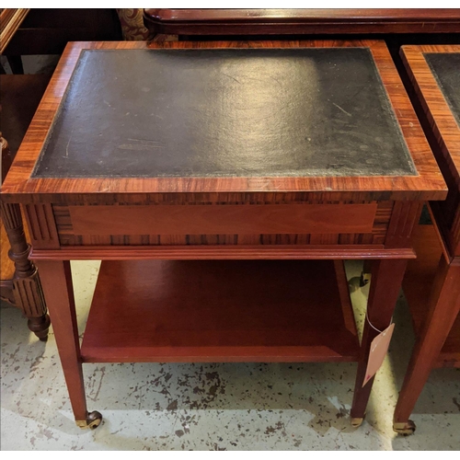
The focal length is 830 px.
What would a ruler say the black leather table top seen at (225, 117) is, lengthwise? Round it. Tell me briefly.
0.5 meters end to end.

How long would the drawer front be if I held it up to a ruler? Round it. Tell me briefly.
About 0.5 meters, I think.

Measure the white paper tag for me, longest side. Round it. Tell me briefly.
Best guess, 0.1 meters.

